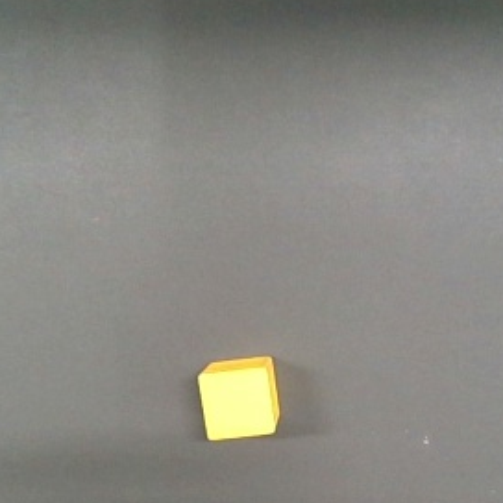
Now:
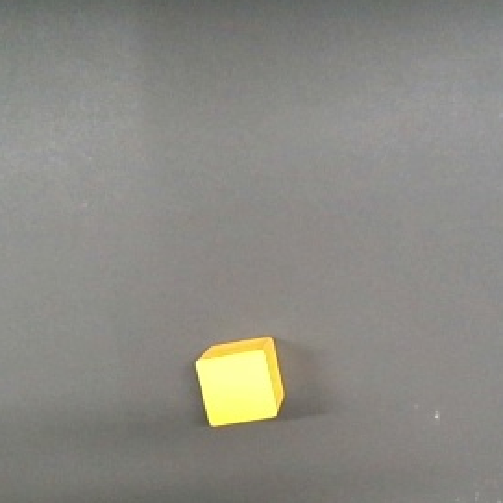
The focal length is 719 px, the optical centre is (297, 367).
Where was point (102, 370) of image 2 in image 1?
[102, 381]
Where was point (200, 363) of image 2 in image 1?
[203, 377]
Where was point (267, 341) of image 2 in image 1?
[267, 360]
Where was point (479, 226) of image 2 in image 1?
[476, 261]
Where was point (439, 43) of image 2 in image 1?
[446, 88]
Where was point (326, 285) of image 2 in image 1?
[327, 310]
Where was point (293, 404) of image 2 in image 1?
[289, 422]
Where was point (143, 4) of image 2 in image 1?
[168, 32]
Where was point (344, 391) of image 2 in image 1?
[339, 412]
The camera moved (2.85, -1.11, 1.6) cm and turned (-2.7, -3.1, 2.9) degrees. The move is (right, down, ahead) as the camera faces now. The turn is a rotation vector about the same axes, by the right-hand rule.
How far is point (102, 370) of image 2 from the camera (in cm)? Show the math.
Same point in image 1: (102, 381)
Lens distortion: small
Corrected for the turn = (102, 381) rotated by (2.7, 3.1, -2.9) degrees = (143, 356)
Parallax in x = 143 - 102 = 41 px
Pixels from centre = 143 - 297 = -154 px
Depth = (focal length × move right - pixels from centre × move ahead) / parallax = (719 × 2.85 - (-154) × 1.6) / 41 = (2049.15 - (-246.4)) / 41 = 2295.55 / 41 = 56.0 cm
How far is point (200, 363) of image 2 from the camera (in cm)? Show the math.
Same point in image 1: (203, 377)
Lens distortion: small
Corrected for the turn = (203, 377) rotated by (2.7, 3.1, -2.9) degrees = (242, 347)
Parallax in x = 242 - 200 = 42 px
Pixels from centre = 242 - 297 = -55 px
Depth = (focal length × move right - pixels from centre × move ahead) / parallax = (719 × 2.85 - (-55) × 1.6) / 42 = (2049.15 - (-88)) / 42 = 2137.15 / 42 = 50.9 cm
